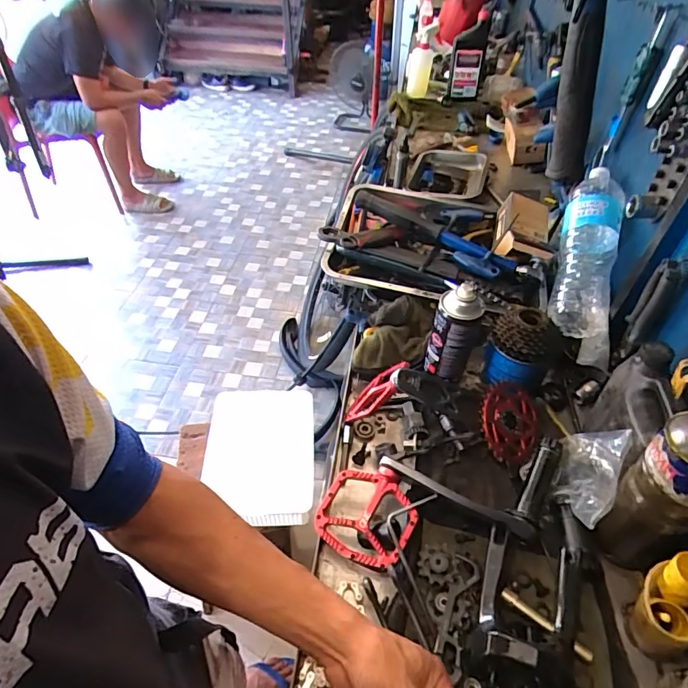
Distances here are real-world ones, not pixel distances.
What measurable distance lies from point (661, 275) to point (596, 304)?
0.17 metres

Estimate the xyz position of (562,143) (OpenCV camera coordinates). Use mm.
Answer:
(259, -238, 549)

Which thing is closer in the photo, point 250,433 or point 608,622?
point 608,622

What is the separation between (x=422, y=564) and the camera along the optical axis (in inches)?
21.40

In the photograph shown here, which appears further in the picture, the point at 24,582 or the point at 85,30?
the point at 85,30

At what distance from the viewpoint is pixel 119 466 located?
35.8 centimetres

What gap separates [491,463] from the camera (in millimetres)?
650

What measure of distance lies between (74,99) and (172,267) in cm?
89.0

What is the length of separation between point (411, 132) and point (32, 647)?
5.402 ft

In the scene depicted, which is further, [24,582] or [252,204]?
[252,204]

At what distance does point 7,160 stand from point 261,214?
123.7cm

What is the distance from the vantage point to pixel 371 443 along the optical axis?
0.69 meters

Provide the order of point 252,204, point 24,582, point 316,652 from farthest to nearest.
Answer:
point 252,204 → point 316,652 → point 24,582

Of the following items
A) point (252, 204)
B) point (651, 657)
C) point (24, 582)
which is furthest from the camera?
point (252, 204)

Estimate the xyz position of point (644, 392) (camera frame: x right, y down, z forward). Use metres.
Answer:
(0.355, 0.057, 0.546)

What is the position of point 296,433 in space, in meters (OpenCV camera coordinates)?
(-0.121, 0.229, 1.181)

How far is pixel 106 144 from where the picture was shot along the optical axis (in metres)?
2.40

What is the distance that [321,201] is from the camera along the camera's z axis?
2815mm

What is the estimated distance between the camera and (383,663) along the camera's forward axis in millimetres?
374

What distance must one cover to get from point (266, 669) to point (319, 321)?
1327 mm

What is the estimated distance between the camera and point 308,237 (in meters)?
2.56

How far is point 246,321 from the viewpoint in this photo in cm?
213.7

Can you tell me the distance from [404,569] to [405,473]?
11.0cm
